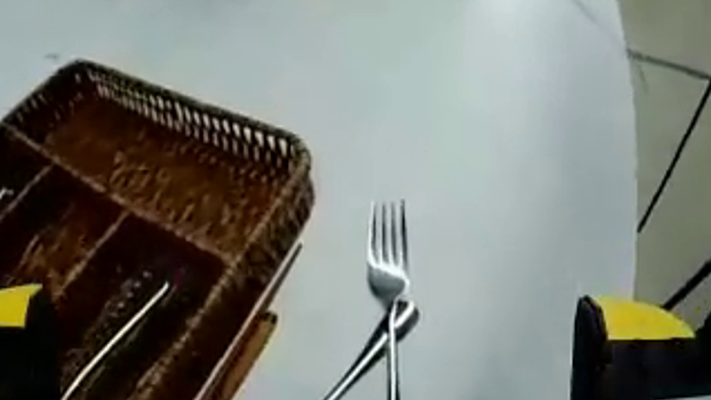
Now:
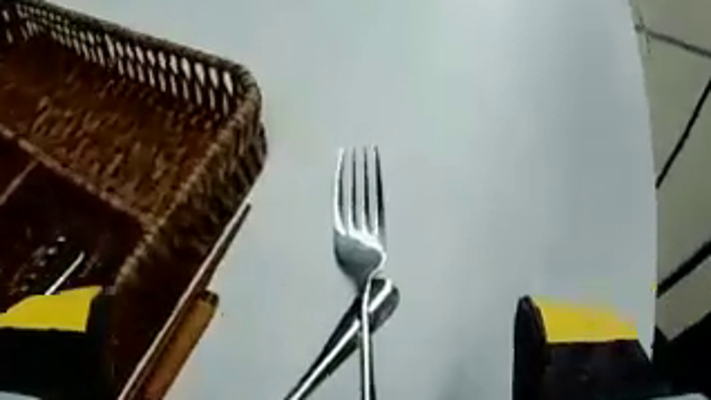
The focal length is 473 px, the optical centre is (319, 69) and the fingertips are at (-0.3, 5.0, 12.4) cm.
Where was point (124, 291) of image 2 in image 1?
[212, 312]
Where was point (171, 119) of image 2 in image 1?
[232, 174]
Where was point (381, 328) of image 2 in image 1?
[405, 339]
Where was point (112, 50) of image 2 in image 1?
[181, 115]
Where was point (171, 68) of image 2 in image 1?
[233, 133]
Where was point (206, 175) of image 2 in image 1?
[271, 222]
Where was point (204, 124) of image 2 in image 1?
[261, 178]
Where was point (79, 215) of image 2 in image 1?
[163, 254]
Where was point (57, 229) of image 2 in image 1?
[142, 265]
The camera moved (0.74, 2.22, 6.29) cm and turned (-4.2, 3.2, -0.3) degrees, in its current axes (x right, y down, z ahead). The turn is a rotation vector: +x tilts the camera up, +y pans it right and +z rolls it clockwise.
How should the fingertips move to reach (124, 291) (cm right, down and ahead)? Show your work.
Match in image 1: (212, 312)
Lens distortion: too large to triangulate
Depth ≈ 15.8 cm
Right of the camera ≈ -7.6 cm
Down from the camera ≈ 8.6 cm
Offset = (right, down, depth) − fingertips = (-7.6, 8.6, 15.8) − (-0.3, 5.0, 12.4) = (-7.3, 3.6, 3.4) cm
Is that point where the fingertips would close? no
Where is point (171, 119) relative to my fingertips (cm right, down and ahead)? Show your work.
Match in image 1: (232, 174)
Lens distortion: too large to triangulate
Depth ≈ 27.9 cm
Right of the camera ≈ -9.1 cm
Down from the camera ≈ 3.1 cm
Offset = (right, down, depth) − fingertips = (-9.1, 3.1, 27.9) − (-0.3, 5.0, 12.4) = (-8.8, -1.9, 15.5) cm
Is that point where the fingertips would close? no
